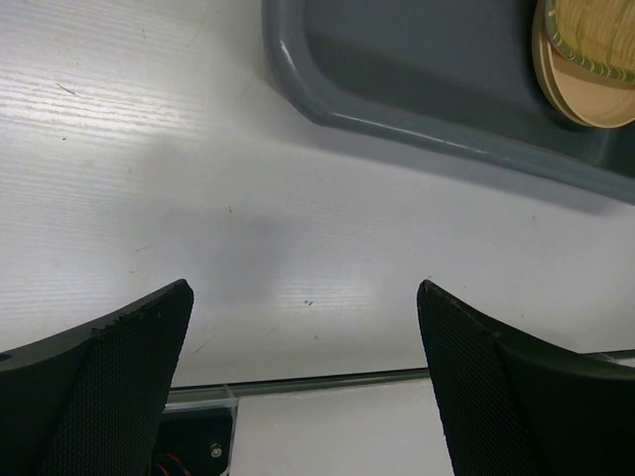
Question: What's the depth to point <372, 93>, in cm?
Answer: Around 36.2 cm.

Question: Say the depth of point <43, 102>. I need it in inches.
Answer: Around 10.7 in.

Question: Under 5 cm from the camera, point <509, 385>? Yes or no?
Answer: No.

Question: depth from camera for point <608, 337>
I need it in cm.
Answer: Around 60.7 cm.

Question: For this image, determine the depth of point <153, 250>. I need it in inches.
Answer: Around 12.8 in.

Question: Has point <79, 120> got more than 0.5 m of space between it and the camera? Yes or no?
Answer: No.

